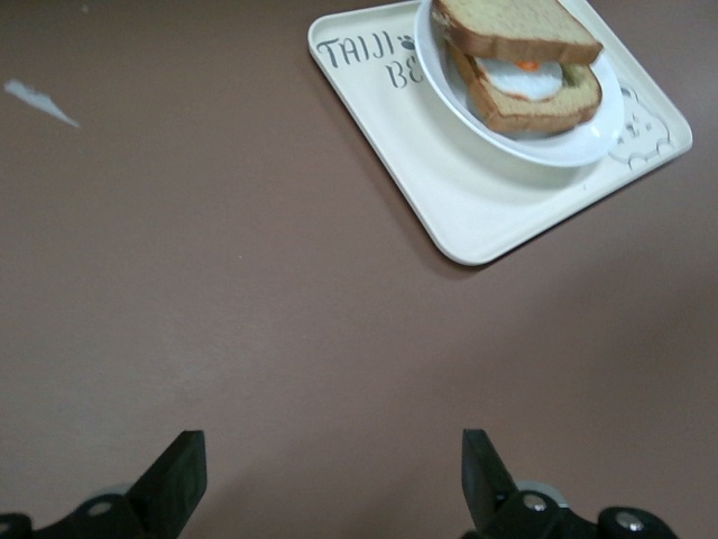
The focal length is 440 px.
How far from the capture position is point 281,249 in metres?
0.304

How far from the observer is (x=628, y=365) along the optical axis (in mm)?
349

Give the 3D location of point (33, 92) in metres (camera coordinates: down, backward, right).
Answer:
(-0.125, -0.297, -0.227)

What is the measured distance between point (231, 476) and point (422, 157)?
276 millimetres

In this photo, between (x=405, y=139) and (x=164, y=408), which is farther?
(x=405, y=139)

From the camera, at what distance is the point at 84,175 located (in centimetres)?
28.5

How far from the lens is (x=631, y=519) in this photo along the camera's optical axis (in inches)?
3.68

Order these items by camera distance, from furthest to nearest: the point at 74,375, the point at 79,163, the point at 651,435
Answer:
the point at 651,435 → the point at 79,163 → the point at 74,375

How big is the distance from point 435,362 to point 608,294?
0.180 m

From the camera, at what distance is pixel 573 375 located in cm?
33.1

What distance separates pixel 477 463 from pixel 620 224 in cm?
36.9

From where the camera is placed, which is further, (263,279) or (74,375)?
(263,279)

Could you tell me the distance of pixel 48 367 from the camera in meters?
0.239

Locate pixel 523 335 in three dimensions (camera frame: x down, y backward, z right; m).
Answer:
(0.047, -0.333, 0.123)

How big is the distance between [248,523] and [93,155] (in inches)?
10.01

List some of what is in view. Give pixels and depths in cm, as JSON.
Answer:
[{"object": "plate", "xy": [583, 140], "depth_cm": 42.3}, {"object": "fried egg", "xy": [522, 76], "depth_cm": 39.4}]

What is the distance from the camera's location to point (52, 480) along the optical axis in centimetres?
22.2

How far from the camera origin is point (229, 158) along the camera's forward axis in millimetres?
320
